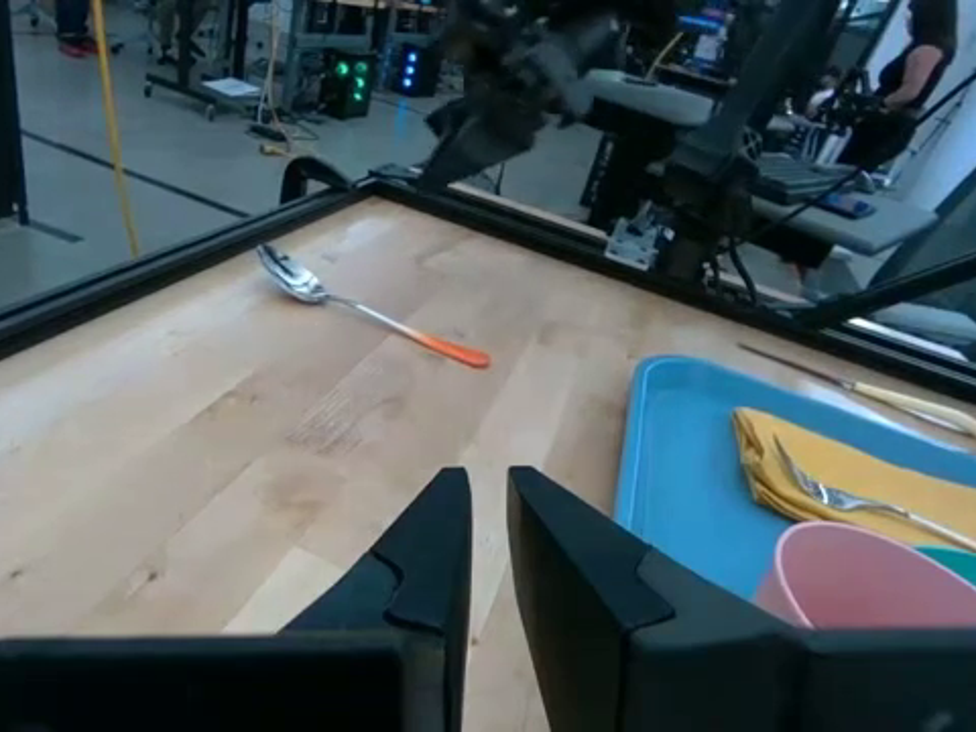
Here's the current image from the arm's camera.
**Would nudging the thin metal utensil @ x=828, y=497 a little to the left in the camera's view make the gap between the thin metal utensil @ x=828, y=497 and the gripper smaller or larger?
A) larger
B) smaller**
B

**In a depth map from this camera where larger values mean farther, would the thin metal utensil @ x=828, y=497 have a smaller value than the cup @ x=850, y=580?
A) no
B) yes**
A

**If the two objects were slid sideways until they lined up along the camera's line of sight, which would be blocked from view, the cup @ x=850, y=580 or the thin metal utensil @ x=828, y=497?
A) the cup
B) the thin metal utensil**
B

